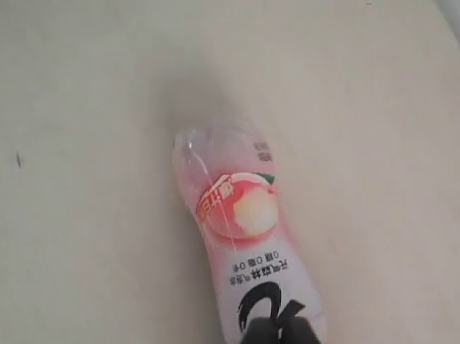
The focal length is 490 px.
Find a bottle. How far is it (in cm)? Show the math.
Pixel: (223, 160)
Opposite edges: (208, 251), (287, 227)
Apparent span = sqrt((287 - 208)**2 + (251 - 227)**2) = 83 px
Real span ~ 5.5 cm
Distance from the camera = focal length * real span / apparent span = 490 * 5.5 / 83 = 32.5 cm
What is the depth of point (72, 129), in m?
0.34
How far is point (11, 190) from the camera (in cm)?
32.5
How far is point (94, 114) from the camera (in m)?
0.35
